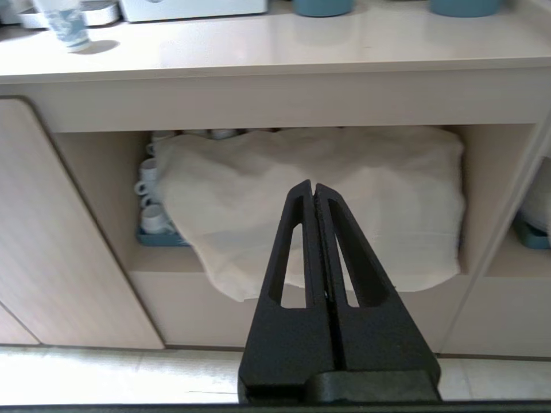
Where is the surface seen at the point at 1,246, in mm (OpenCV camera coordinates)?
(-625, 91, 857)

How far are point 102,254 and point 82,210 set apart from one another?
0.446ft

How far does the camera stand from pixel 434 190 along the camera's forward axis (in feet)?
2.647

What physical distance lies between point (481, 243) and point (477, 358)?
0.501 m

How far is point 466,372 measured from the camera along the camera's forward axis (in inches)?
41.20

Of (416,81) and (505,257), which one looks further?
(505,257)

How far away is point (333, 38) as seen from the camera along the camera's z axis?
60.0 cm

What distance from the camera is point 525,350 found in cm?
101.4

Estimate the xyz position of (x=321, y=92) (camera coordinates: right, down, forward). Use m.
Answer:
(0.069, -0.171, 0.556)

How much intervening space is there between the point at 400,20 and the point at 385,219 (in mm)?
390

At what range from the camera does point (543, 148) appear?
598mm

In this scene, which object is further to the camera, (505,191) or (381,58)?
(505,191)

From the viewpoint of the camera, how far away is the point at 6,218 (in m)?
0.791

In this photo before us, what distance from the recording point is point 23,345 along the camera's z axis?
121.9 cm

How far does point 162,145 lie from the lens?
92.5 centimetres

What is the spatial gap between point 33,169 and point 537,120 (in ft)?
2.825

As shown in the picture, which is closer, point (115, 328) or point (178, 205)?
point (178, 205)

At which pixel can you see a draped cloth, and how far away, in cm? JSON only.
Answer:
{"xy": [326, 162], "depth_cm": 83.3}
